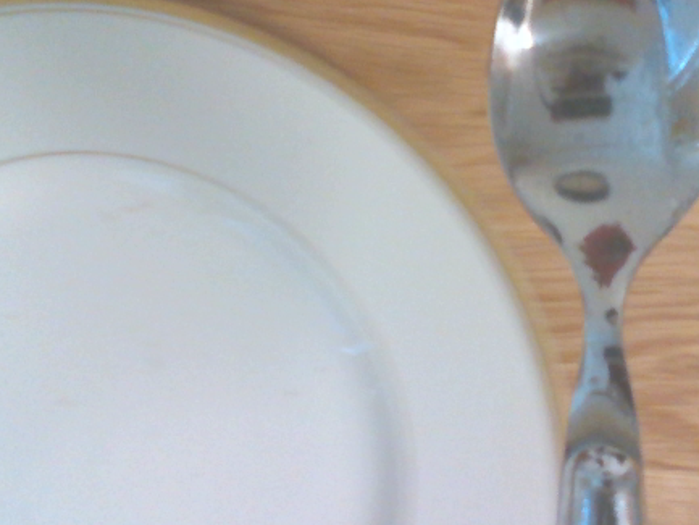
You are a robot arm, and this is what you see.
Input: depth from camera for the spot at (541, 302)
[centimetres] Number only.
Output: 26.9
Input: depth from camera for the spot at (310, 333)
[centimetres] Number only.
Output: 26.9
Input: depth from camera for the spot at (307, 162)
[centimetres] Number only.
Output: 26.4
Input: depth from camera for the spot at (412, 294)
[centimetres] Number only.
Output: 25.6
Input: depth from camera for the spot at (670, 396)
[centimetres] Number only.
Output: 26.6
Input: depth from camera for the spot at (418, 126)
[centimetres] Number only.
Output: 27.3
